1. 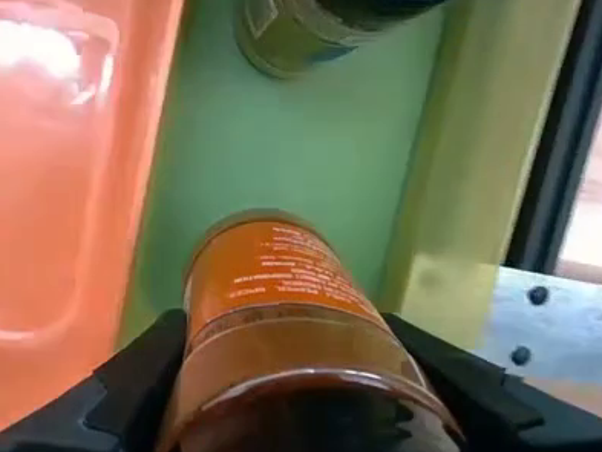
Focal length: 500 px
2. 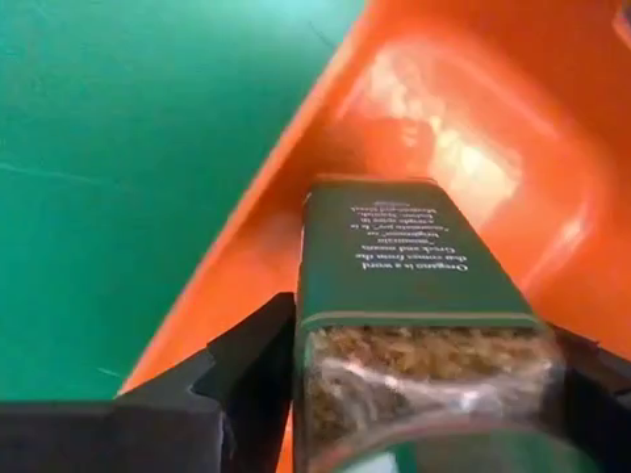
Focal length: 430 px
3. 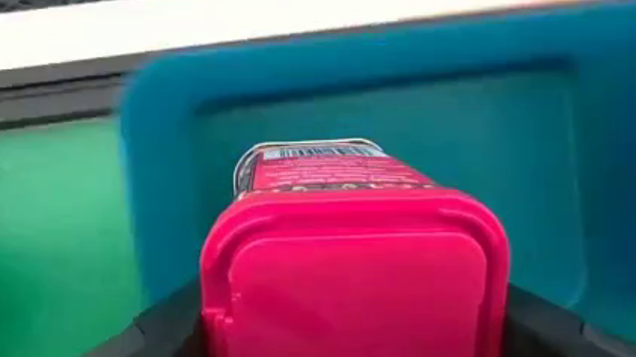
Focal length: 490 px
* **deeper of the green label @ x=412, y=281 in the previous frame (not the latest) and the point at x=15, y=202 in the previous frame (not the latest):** point at x=15, y=202 in the previous frame (not the latest)
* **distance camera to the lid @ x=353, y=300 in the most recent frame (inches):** 2.9
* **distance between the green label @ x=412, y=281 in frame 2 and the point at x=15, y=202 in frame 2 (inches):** 5.8
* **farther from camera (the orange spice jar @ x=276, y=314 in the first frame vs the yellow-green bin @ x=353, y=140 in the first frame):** yellow-green bin
